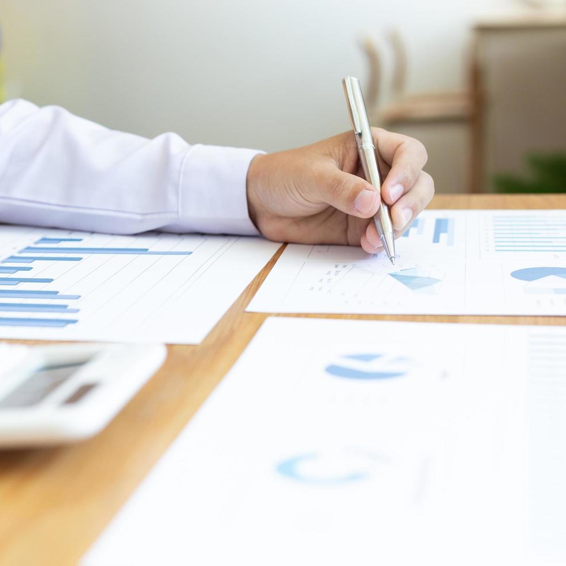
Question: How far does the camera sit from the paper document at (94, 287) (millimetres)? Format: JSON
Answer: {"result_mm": 873}

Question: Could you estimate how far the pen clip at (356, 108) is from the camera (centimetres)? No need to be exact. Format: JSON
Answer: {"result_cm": 94}

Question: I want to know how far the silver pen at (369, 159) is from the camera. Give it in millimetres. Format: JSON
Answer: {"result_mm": 926}

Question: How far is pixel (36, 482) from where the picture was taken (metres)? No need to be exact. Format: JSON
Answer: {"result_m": 0.63}

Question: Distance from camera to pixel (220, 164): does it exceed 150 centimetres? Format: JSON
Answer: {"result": false}

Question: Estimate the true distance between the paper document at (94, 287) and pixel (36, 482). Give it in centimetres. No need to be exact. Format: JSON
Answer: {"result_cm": 26}

